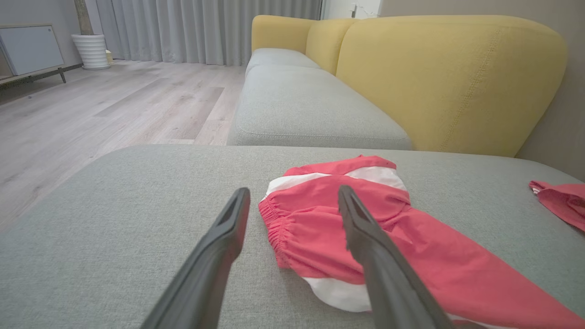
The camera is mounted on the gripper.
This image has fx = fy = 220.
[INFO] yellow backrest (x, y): (x=448, y=82)
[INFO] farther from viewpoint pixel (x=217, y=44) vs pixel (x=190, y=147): pixel (x=217, y=44)
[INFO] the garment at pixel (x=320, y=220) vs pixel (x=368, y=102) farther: pixel (x=368, y=102)
